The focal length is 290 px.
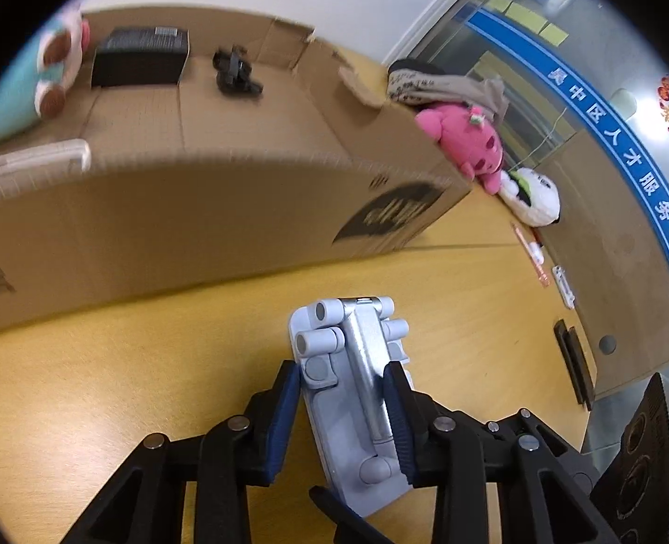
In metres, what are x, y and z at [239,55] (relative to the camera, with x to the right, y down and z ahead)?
(-0.134, -0.307, 0.303)

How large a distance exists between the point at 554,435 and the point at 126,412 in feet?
0.749

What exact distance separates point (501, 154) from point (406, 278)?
1.363ft

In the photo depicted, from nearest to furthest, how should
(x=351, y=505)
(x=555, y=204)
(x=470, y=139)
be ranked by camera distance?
1. (x=351, y=505)
2. (x=470, y=139)
3. (x=555, y=204)

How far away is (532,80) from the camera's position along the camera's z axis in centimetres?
57.1

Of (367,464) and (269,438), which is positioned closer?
(269,438)

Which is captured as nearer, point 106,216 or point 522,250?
point 106,216

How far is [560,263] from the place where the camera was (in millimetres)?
620

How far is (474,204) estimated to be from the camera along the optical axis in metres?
0.446

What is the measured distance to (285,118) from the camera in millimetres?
273

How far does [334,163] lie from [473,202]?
0.422 m

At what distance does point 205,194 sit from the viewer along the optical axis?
9.4 cm

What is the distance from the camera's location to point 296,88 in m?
0.329

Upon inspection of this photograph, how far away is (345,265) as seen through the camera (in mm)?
214

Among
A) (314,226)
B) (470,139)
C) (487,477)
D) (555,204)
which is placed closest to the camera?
(487,477)

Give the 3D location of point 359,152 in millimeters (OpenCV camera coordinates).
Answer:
(25, -123, 276)

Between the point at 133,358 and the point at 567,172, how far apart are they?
92.4 cm

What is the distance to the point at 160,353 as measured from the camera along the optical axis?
0.394ft

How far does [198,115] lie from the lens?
21.3 centimetres

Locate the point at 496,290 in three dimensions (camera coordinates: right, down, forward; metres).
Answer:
(0.208, 0.021, 0.327)

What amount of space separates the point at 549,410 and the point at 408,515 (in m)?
0.279

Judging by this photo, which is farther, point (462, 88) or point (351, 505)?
point (462, 88)

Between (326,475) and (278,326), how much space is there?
87 millimetres
